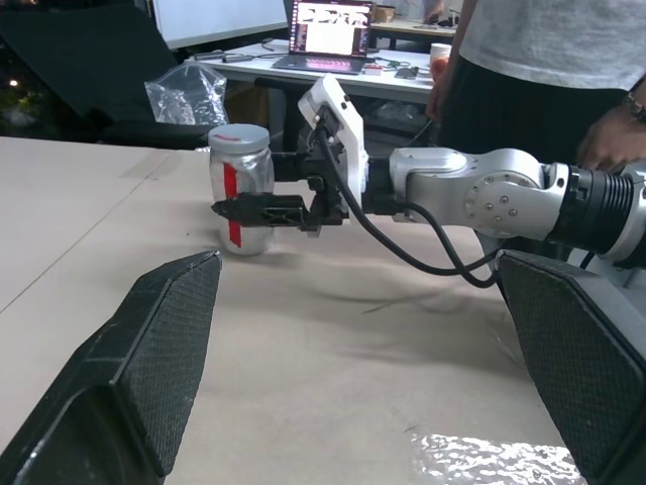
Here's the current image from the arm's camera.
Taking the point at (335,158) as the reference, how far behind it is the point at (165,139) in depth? 54.0 centimeters.
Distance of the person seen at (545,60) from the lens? 71.0 centimeters.
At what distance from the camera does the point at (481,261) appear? 32.7 centimeters.
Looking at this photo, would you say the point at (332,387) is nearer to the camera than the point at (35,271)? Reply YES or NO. YES.
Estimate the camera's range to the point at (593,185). 26.4 centimeters.
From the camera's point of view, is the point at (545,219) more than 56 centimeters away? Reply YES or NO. NO.
